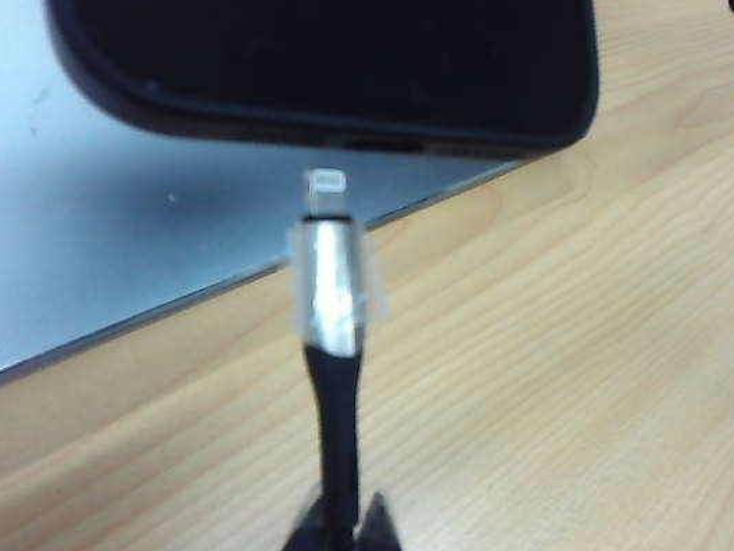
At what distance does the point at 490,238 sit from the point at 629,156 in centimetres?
11.1

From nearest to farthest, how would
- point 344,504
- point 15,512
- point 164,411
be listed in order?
point 344,504 < point 15,512 < point 164,411

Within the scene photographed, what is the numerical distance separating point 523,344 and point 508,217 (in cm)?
5.2

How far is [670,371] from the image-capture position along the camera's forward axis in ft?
0.840

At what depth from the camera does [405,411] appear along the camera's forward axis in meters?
0.194

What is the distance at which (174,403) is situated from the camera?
165mm

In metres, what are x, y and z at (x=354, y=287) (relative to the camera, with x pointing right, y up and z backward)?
(-0.002, -0.002, -0.088)

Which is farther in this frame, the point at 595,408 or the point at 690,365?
the point at 690,365

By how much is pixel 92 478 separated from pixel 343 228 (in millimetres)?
102

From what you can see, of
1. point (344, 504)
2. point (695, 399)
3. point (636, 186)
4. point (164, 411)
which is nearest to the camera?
point (344, 504)

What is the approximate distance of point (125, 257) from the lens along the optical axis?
153 mm

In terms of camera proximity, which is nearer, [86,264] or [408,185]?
[86,264]

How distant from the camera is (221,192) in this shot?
171 millimetres

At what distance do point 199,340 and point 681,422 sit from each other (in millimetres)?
191

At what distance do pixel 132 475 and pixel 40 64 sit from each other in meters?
0.103

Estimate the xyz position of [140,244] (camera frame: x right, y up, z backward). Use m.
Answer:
(-0.054, 0.007, -0.156)

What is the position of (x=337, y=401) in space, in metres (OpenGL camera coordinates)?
(-0.004, -0.018, -0.089)

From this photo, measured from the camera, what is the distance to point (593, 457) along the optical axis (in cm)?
22.0

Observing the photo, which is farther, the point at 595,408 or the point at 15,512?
the point at 595,408

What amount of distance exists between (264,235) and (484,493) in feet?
0.343

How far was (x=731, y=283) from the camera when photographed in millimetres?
300

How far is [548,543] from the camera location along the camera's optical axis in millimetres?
200

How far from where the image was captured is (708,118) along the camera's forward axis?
349 mm
